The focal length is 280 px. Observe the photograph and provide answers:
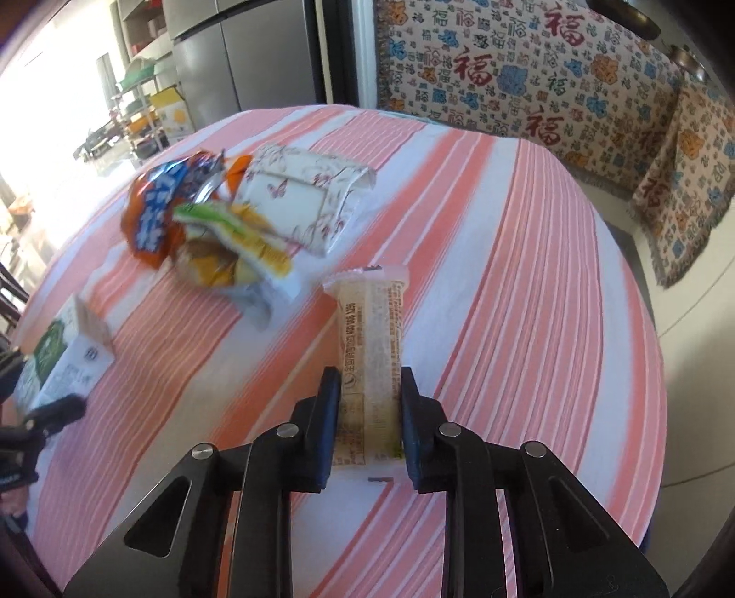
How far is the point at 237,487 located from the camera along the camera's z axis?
62 millimetres

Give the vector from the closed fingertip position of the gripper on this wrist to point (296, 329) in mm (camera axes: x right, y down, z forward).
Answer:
(-35, -24, 8)

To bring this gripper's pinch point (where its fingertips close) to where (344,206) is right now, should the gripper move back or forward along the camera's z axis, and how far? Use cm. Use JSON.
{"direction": "forward", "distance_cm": 2.3}

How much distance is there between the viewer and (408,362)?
0.407 ft

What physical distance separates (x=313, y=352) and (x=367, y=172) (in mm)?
108

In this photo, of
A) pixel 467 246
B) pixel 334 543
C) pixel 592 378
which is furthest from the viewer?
pixel 467 246

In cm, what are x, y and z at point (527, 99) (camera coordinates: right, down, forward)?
(46.6, -58.7, 54.3)

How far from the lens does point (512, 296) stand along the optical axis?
0.138m

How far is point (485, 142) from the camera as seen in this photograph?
0.770ft

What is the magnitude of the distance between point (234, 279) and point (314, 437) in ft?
0.265

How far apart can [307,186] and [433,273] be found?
8.8 centimetres

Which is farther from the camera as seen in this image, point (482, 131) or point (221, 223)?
point (482, 131)

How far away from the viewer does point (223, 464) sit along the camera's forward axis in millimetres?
64

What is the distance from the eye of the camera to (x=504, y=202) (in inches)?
7.14

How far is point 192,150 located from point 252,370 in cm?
34.2

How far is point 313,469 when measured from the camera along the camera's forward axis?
2.53 inches

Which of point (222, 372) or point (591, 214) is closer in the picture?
point (222, 372)

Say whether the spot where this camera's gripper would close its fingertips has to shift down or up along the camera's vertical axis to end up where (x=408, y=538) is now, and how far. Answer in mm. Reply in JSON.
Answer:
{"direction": "down", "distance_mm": 55}

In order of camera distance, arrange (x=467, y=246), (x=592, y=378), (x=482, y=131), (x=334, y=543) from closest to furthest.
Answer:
(x=334, y=543)
(x=592, y=378)
(x=467, y=246)
(x=482, y=131)

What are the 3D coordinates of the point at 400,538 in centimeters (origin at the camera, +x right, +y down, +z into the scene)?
(1.4, 9.2, 8.1)

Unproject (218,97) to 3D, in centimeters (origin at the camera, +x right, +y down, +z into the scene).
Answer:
(-65.3, -92.0, 87.4)

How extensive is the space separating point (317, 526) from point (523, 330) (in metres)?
0.132

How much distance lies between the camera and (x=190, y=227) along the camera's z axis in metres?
0.120

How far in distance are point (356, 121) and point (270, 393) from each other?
298mm

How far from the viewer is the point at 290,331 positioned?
137mm

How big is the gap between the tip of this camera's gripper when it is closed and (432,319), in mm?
44

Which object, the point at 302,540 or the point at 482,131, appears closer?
the point at 302,540
